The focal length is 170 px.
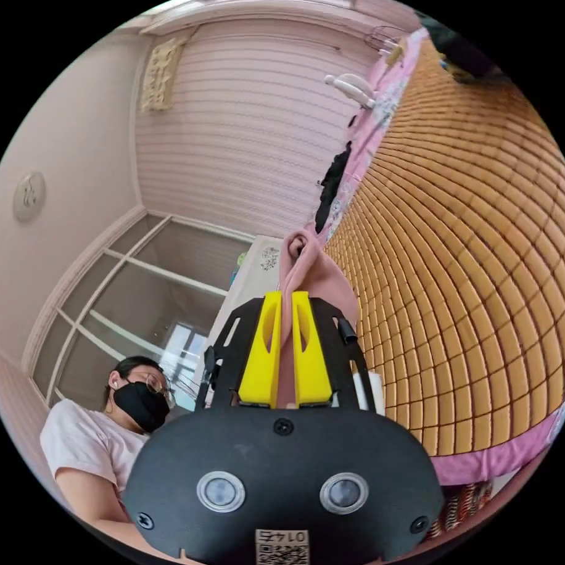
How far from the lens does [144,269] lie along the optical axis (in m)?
1.849

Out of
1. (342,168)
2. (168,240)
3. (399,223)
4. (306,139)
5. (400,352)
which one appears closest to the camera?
(400,352)

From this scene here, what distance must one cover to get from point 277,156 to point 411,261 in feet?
6.559

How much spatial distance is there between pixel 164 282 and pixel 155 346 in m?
0.796

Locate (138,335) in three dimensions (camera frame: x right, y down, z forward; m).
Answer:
(-1.548, 0.544, 1.414)

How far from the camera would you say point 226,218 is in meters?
2.375

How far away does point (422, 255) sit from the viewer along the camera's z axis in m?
0.302

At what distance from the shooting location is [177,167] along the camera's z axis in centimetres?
182.2

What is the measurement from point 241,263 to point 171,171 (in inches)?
67.82

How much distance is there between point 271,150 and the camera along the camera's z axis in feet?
5.443

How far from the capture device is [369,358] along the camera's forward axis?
36.9cm

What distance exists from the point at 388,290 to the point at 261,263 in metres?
1.840

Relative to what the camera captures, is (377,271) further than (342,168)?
No

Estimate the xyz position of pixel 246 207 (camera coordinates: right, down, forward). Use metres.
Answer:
(-0.497, -1.032, 2.227)

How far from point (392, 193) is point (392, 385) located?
1.800 feet

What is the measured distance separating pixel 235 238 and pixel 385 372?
2.567 meters

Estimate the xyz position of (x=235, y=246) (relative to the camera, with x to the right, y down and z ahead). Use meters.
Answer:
(-0.691, -0.530, 2.443)

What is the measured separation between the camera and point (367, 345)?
0.395 m

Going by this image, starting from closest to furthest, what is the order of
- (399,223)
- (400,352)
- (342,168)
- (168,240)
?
(400,352), (399,223), (342,168), (168,240)

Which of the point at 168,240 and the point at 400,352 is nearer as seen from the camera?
the point at 400,352

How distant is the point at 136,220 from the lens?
7.084 ft

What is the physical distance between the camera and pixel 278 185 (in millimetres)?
1965

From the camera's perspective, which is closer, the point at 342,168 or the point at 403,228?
the point at 403,228
